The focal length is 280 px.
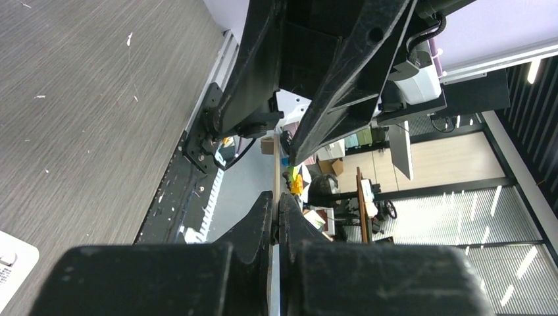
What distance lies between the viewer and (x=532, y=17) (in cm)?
64.3

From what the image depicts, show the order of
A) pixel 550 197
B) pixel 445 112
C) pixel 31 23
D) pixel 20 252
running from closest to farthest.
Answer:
pixel 20 252, pixel 31 23, pixel 445 112, pixel 550 197

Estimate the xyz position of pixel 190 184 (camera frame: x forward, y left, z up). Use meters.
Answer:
(0.475, 0.148, -0.042)

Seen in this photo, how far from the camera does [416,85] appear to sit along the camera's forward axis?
42.1cm

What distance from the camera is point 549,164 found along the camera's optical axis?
10.539 ft

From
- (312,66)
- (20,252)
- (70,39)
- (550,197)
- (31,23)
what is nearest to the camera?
(312,66)

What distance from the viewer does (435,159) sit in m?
4.175

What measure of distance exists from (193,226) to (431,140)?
4663mm

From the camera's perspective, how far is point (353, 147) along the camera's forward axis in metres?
4.926

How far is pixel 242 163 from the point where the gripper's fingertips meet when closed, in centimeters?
52.1

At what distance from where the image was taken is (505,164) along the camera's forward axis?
3696mm

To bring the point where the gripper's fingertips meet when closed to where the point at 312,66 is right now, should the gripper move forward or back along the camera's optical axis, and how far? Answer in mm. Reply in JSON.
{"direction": "forward", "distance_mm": 50}

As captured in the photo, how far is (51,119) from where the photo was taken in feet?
0.959

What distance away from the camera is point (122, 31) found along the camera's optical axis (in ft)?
1.313

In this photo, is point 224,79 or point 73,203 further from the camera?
point 224,79

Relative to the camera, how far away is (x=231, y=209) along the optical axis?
582 millimetres

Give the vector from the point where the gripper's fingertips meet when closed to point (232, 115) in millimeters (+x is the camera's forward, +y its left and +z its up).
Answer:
(21, 25, 44)

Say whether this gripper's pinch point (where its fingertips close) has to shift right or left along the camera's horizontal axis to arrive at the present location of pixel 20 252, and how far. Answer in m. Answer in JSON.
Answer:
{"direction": "left", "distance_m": 0.213}

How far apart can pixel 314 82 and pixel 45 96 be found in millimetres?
280

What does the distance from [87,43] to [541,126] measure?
4.391 meters

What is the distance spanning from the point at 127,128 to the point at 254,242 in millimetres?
368

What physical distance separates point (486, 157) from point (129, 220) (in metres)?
4.697

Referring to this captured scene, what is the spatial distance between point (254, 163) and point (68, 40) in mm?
464

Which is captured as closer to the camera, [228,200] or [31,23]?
[31,23]

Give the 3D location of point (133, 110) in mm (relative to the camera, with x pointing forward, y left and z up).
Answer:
(394, 203, 67)

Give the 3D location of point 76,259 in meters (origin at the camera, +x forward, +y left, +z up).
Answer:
(0.033, 0.024, -0.012)

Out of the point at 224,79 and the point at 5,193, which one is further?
the point at 224,79
